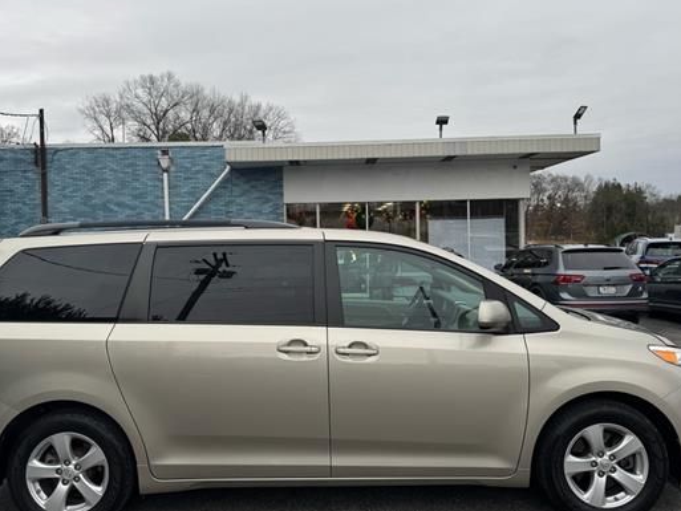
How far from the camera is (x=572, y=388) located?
316 centimetres

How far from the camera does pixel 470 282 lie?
3384mm

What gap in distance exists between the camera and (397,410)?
313 cm

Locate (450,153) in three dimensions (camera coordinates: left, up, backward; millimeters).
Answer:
(-2520, 2353, -12590)

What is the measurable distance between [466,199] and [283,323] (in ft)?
37.5

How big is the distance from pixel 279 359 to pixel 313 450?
1.89 ft

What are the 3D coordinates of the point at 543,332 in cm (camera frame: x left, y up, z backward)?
(-119, -45, -327)

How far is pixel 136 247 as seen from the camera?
3371 millimetres

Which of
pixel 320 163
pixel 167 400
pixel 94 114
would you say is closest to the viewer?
pixel 167 400

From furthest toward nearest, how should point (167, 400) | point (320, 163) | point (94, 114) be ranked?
point (94, 114), point (320, 163), point (167, 400)

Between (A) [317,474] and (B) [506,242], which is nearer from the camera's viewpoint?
(A) [317,474]

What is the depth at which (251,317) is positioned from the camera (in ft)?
10.5

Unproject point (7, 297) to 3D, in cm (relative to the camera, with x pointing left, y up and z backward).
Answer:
(203, -26, -324)

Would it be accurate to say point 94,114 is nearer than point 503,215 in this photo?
No

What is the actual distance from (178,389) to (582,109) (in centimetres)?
1286

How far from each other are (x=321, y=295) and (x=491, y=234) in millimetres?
11634

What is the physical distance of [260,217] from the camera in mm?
14069

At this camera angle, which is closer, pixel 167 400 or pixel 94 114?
pixel 167 400

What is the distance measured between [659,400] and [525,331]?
826mm

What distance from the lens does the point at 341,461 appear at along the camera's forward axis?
125 inches

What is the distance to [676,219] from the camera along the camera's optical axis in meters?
51.1

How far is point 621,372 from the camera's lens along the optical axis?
3.19 m

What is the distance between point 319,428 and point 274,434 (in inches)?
10.4
